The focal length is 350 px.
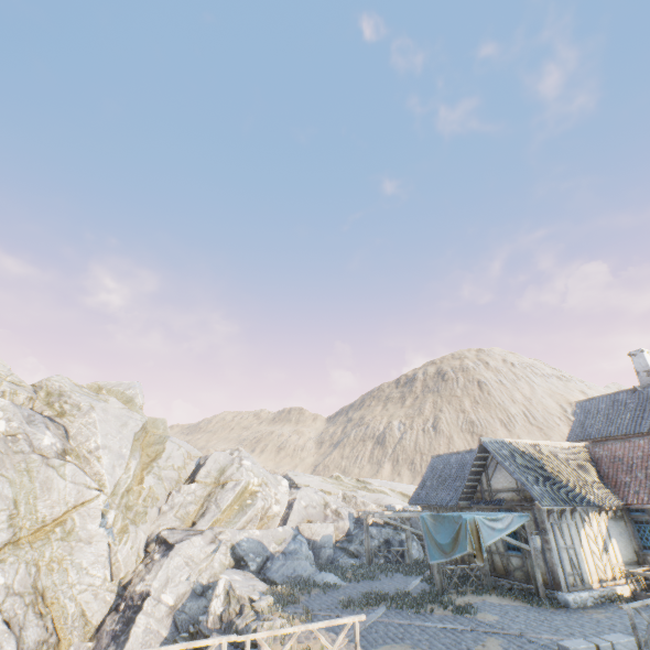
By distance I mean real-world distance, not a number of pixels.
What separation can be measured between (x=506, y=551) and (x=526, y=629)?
17.7 ft

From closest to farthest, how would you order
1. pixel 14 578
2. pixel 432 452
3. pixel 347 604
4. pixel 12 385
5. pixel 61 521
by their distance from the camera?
pixel 347 604 → pixel 14 578 → pixel 61 521 → pixel 12 385 → pixel 432 452

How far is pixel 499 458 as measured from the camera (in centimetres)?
1665

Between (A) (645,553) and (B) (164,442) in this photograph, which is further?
(B) (164,442)

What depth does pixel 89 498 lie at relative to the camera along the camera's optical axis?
745 inches

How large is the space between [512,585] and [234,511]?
15.7 m

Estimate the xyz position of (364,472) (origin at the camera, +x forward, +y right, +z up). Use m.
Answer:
(79.01, 8.78, -33.22)

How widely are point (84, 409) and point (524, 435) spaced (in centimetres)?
7992

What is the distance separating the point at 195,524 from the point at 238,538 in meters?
2.94

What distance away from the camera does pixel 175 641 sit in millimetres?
14148

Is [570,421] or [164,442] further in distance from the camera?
[570,421]

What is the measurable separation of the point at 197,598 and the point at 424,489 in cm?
1414

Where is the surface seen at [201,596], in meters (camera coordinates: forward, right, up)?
(17.04, -6.04, -13.26)

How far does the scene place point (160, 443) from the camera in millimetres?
26728

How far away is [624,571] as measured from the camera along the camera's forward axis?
1519 cm

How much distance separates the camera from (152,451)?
26.0m

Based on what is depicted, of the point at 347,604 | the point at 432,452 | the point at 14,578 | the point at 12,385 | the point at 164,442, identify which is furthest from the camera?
the point at 432,452

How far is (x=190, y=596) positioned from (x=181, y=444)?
41.1 ft

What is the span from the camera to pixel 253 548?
1973cm

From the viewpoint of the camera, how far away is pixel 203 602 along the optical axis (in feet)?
55.3

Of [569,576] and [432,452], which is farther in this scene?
[432,452]

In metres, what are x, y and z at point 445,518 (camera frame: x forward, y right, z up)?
(15.32, 5.26, -8.46)

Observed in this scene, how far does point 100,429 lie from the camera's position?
73.0 ft
